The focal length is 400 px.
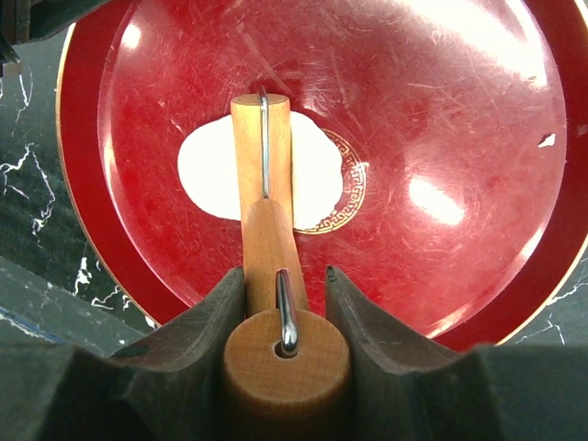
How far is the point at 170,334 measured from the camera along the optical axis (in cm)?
8.3

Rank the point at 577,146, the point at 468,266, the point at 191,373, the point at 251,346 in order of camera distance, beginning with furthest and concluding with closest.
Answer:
the point at 468,266, the point at 577,146, the point at 251,346, the point at 191,373

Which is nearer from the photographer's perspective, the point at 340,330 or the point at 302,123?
the point at 340,330

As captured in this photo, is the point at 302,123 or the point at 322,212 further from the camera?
the point at 322,212

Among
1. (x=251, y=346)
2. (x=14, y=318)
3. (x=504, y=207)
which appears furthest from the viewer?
(x=14, y=318)

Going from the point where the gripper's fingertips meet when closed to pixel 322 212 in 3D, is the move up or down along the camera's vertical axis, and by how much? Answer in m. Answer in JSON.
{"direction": "up", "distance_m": 0.024}

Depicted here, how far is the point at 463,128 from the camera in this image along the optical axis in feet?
0.703

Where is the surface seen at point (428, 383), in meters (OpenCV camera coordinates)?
(0.015, 0.018, 0.044)

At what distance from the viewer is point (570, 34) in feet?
0.580

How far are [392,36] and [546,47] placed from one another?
0.237 ft

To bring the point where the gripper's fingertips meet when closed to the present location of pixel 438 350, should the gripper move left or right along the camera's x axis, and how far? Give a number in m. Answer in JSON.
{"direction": "right", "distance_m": 0.036}

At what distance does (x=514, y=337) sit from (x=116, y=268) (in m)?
0.278

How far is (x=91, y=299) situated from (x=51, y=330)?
6.8 cm

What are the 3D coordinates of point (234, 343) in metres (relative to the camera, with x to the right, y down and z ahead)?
(-0.014, 0.029, 0.092)

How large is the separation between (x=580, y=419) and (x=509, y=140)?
21.2 centimetres

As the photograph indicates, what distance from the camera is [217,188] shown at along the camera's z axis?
253 mm

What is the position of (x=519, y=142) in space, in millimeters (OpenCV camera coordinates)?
(120, -41, 211)

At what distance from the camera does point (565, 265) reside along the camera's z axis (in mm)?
214

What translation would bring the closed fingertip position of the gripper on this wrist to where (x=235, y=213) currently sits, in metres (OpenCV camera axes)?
(-0.029, -0.024, 0.109)

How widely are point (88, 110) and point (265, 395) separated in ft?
0.730

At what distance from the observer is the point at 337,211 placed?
24.9 centimetres

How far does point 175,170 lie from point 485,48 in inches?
7.49

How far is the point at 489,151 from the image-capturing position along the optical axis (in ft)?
0.709

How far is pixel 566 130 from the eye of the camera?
0.667ft

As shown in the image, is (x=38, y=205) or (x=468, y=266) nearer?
(x=468, y=266)

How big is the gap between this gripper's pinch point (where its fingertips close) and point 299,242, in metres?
0.116

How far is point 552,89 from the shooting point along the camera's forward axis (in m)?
0.197
